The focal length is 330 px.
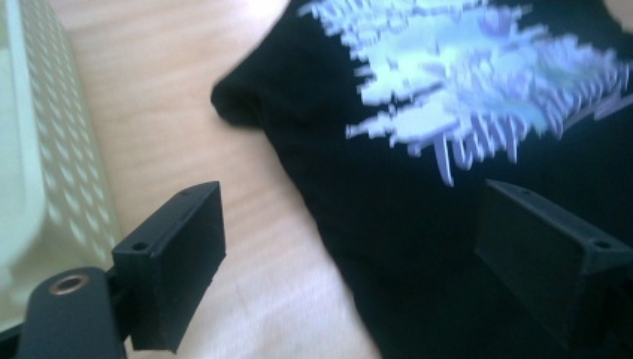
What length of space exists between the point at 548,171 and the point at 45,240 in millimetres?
253

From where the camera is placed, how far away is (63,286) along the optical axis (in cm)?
6.1

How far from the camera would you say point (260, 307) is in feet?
0.513

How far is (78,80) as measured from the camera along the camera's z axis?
0.242m

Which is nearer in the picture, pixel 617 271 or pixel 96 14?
pixel 617 271

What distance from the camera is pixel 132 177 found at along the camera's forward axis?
199 mm

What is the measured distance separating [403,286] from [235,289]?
0.084 meters

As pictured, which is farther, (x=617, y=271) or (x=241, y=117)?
(x=241, y=117)

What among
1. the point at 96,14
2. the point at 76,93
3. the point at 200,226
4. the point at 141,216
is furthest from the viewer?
the point at 96,14

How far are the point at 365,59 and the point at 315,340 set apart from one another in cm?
19.7

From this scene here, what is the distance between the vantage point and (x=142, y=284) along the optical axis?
64 mm

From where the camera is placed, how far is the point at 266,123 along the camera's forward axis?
0.692ft

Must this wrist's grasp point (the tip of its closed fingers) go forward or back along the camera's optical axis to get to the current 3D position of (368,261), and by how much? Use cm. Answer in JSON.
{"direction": "forward", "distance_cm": 5.6}

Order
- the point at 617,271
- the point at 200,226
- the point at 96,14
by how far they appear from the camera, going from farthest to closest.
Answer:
the point at 96,14
the point at 200,226
the point at 617,271

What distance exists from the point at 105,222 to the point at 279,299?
94 mm

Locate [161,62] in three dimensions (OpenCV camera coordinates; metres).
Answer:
(-0.127, -0.097, 0.265)

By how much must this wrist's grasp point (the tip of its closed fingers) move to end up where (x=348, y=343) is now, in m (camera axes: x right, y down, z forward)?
(0.005, 0.067, 0.035)

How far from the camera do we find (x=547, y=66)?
0.267 metres

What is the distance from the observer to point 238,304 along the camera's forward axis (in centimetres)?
15.7

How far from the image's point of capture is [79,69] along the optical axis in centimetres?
25.8

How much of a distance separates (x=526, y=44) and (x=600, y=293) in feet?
0.962

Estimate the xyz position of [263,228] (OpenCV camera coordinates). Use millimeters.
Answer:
(-30, 27, 181)

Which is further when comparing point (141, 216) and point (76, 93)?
point (76, 93)

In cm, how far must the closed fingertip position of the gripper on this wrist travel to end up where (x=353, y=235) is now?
6.8

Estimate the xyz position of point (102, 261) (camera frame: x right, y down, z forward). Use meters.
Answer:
(-0.086, 0.033, 0.129)

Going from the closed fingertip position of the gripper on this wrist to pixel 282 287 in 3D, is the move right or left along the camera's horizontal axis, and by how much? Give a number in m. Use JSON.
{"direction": "left", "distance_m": 0.027}

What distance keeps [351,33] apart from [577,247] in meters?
0.232
